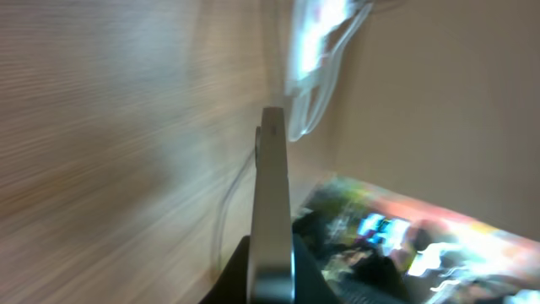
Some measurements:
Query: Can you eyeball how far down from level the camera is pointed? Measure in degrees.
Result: 24
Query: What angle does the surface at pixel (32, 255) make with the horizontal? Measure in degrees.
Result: 0
